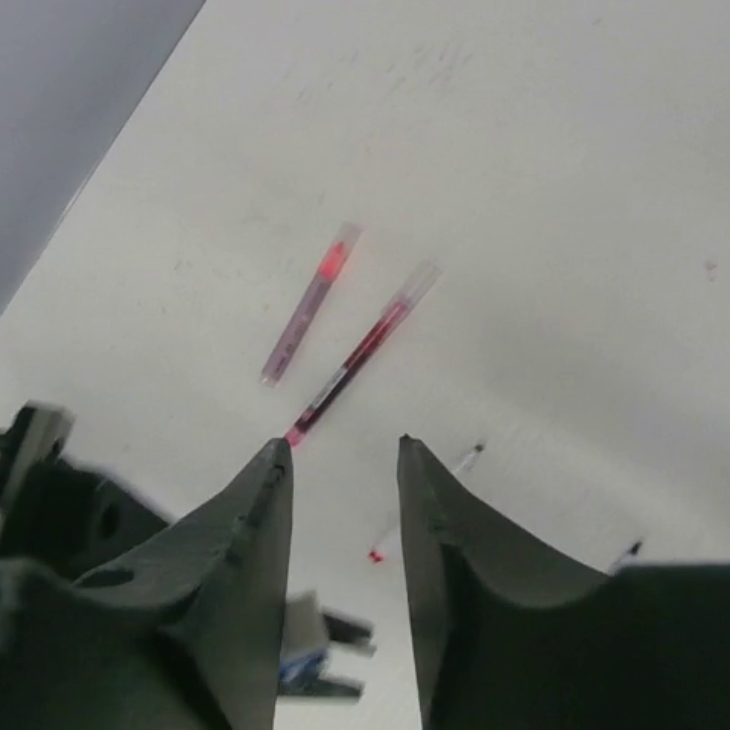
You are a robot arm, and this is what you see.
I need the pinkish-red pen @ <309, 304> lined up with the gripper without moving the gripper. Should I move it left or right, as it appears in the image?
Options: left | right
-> right
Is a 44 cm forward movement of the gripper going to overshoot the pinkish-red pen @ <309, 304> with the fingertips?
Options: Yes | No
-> Yes
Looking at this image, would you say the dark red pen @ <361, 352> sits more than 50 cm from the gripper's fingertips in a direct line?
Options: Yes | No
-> No
